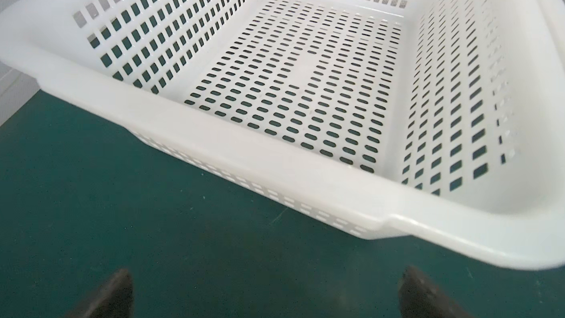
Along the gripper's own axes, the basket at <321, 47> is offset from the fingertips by 2.6 inches to the right, 1.3 inches up and 9.4 inches forward.
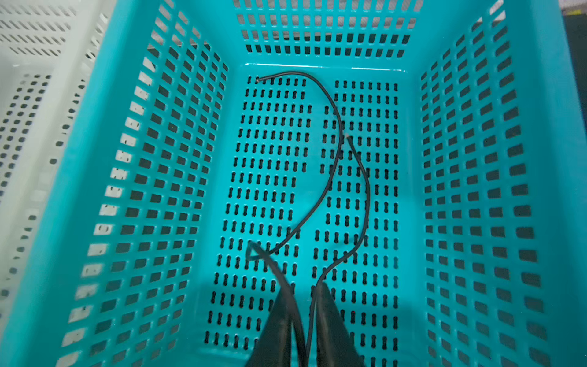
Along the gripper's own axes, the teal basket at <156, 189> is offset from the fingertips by 4.1 inches to the left, 0.5 inches up and 2.7 inches forward.
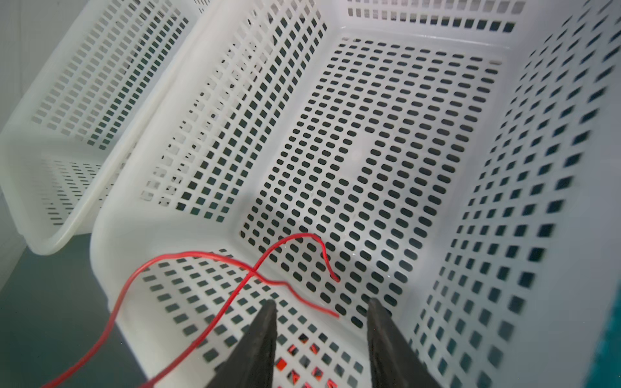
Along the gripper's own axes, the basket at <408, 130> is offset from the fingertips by 3.5 inches to the right, 1.5 inches up and 5.9 inches forward.
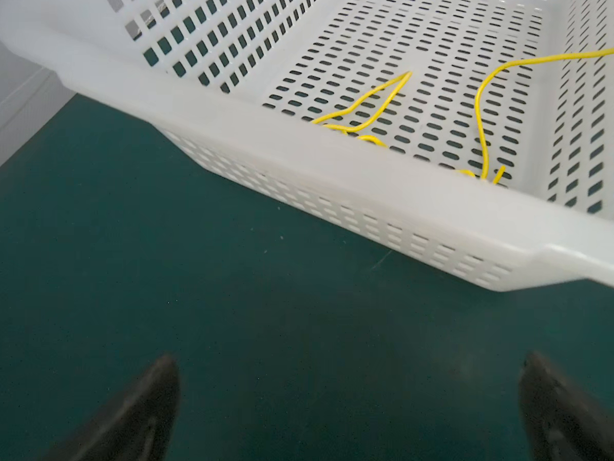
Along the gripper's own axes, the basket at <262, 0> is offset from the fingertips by 2.2 inches to the left, 3.3 inches up and 8.1 inches forward.
